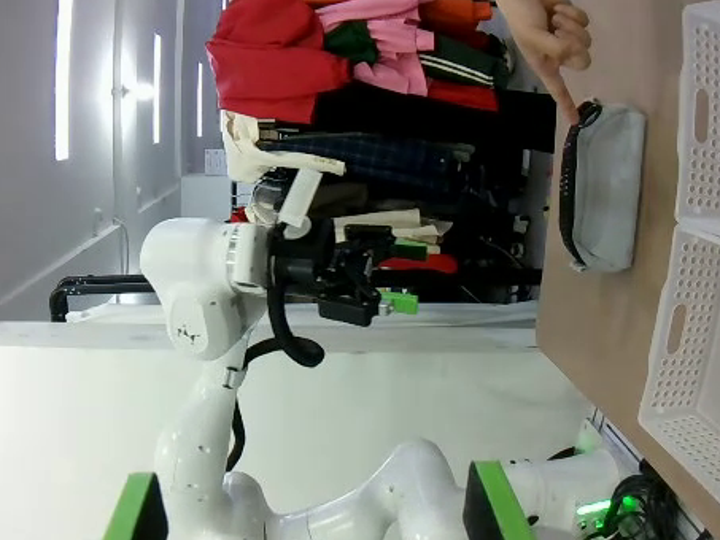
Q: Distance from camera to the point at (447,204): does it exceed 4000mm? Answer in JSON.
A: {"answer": false}
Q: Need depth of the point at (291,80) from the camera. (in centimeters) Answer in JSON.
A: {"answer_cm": 170.7}
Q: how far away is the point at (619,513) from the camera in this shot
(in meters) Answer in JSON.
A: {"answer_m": 0.812}
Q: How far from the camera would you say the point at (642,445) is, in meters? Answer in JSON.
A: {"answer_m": 0.643}
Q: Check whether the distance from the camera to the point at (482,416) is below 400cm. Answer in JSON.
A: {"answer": true}
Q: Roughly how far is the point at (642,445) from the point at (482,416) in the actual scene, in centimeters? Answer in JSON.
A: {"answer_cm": 134.2}
